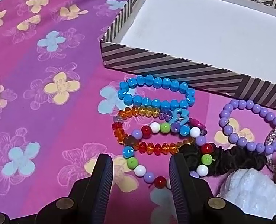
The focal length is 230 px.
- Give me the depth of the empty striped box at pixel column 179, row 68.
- 219 millimetres
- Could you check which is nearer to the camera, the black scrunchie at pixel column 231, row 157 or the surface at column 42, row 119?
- the black scrunchie at pixel column 231, row 157
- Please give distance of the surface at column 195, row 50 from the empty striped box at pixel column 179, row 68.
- 71 millimetres
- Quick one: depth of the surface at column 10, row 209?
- 162 millimetres
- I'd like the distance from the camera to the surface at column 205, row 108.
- 225 millimetres
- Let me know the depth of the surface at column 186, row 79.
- 230 millimetres
